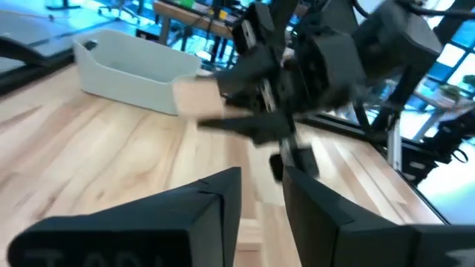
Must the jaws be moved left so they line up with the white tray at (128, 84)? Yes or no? yes
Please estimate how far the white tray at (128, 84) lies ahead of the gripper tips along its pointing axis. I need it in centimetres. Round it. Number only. 30
